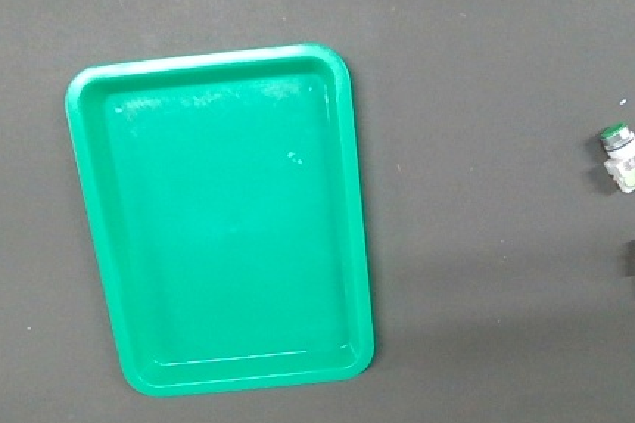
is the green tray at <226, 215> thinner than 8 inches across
no
